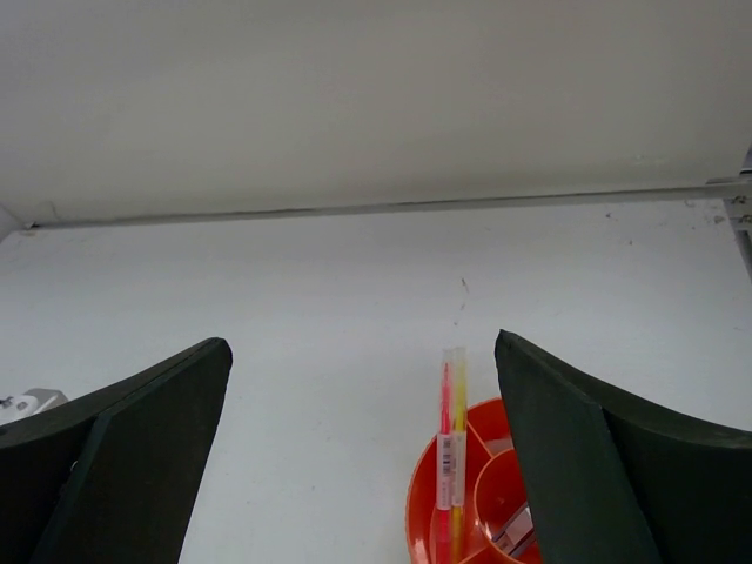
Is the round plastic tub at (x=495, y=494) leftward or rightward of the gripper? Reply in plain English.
In this image, the round plastic tub at (x=495, y=494) sits on the gripper's right.
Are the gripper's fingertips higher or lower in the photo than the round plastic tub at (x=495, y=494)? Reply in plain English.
In the photo, the gripper's fingertips appear higher than the round plastic tub at (x=495, y=494).
